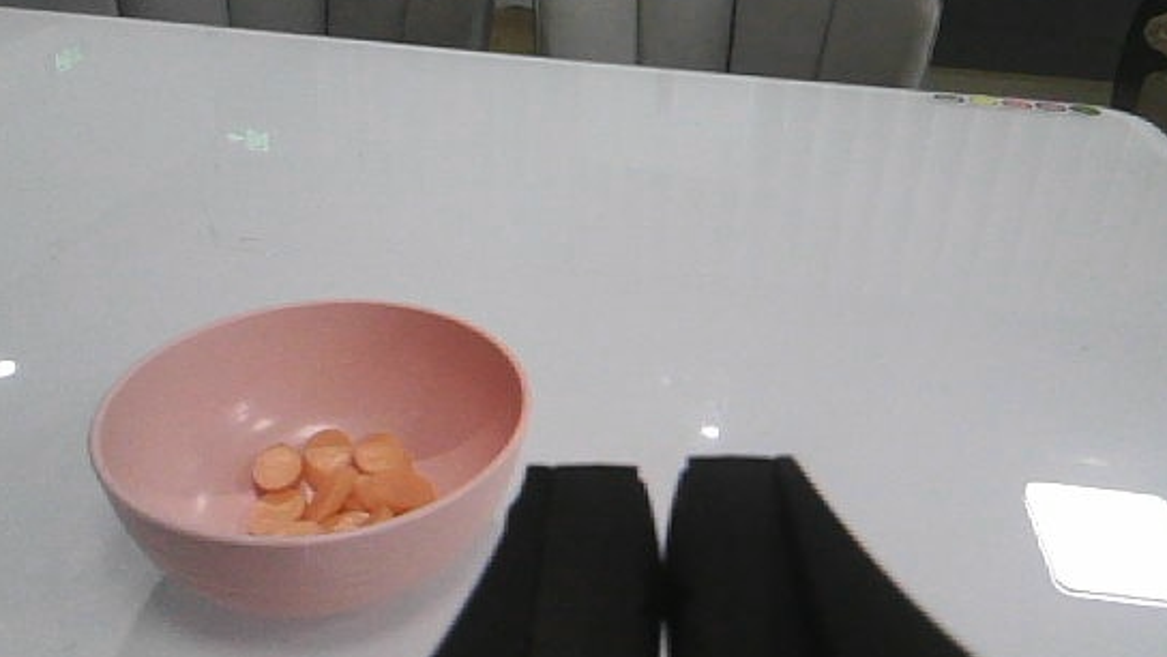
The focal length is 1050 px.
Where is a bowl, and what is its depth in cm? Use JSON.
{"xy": [260, 378], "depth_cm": 38.2}
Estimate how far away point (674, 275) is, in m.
0.569
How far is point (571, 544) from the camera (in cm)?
10.3
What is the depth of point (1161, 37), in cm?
162.6
